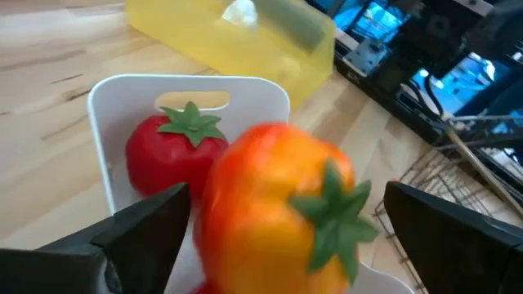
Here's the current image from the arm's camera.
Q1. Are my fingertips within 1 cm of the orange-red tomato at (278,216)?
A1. no

